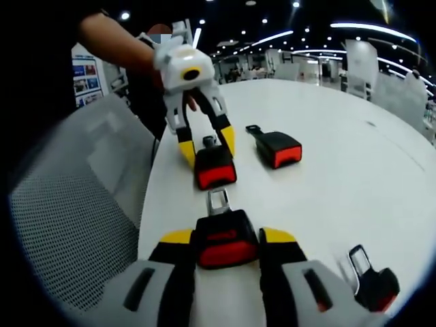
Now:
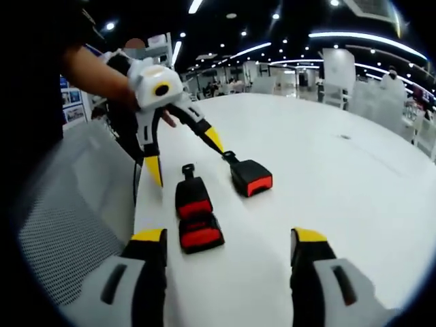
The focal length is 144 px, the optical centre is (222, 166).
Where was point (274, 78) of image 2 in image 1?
[297, 65]
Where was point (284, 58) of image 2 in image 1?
[306, 47]
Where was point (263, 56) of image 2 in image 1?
[285, 44]
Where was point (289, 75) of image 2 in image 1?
[312, 65]
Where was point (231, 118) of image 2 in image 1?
[255, 98]
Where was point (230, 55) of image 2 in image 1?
[252, 42]
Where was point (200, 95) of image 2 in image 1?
[222, 81]
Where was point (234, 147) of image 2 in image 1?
[259, 123]
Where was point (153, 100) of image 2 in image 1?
moved
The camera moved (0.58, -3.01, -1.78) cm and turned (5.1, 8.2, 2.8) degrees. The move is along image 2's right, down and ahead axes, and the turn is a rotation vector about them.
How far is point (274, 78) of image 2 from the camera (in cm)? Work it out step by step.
Same point in image 1: (297, 65)
Lens distortion: too large to triangulate
Depth ≈ 130.3 cm
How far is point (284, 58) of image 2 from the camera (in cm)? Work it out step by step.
Same point in image 1: (306, 47)
Lens distortion: too large to triangulate
Depth ≈ 436.0 cm
